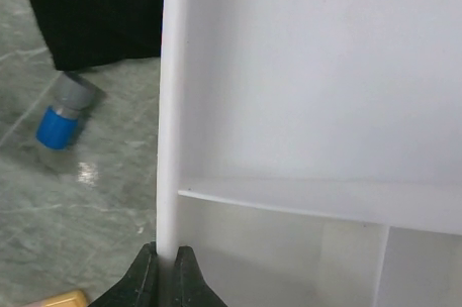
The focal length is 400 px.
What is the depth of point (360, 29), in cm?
15.7
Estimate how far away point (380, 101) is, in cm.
16.3
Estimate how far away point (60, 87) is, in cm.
33.8
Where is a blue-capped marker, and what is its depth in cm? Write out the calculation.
Pixel: (72, 91)
Edge pixels: (47, 146), (81, 78)
Span in pixels = √((81 − 47)² + (146 − 78)²) = 76 px
True span ≈ 6.7 cm
Distance = focal length × true span / span in pixels = 400 × 6.7 / 76 = 35.3 cm
